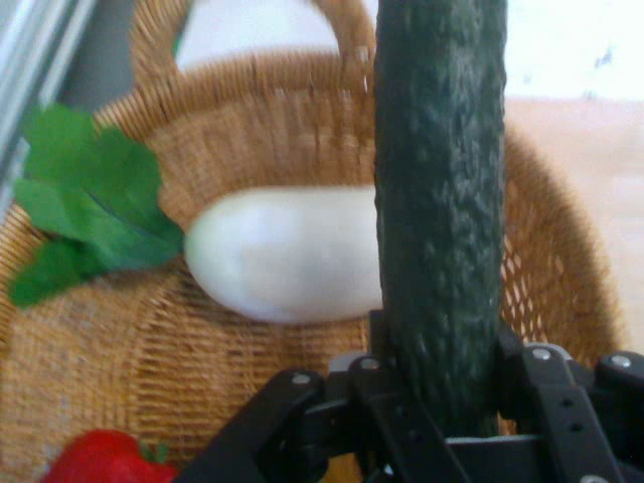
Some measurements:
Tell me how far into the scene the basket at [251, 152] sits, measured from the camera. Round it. Around 32 cm.
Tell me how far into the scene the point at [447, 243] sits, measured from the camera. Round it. Around 13 cm.
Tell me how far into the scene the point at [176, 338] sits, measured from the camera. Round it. Around 31 cm.
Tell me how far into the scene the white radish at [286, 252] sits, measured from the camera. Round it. Around 26 cm.
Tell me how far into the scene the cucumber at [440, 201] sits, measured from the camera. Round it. Around 13 cm.
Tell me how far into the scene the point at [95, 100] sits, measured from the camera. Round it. Around 37 cm.
